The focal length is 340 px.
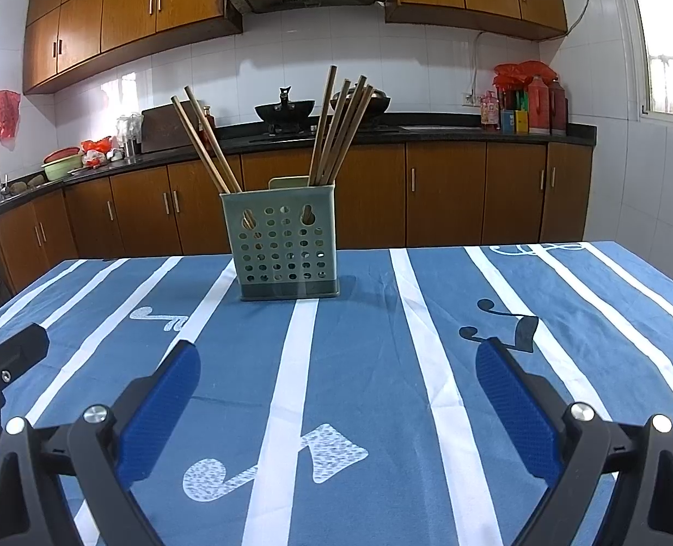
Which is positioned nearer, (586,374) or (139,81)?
(586,374)

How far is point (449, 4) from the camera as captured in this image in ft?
4.177

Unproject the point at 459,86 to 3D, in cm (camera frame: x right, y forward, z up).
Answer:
(79.3, 179.7, 118.1)

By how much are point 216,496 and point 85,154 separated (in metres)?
2.429

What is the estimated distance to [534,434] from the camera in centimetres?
6.9

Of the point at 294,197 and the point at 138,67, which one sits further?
the point at 138,67

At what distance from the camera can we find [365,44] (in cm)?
168.3

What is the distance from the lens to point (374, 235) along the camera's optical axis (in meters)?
1.618

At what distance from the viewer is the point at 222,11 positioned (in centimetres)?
126.4

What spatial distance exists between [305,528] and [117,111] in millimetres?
2532

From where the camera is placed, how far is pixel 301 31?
1637 millimetres

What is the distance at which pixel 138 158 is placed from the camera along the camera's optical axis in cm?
160.1

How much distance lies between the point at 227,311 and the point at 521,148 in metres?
1.640

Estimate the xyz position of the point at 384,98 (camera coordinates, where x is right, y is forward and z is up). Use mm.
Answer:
(247, 1537, 889)

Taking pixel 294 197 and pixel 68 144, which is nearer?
pixel 294 197

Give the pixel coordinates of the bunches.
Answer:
(210, 142)

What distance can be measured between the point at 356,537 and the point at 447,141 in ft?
5.163

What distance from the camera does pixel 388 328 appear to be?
358 millimetres
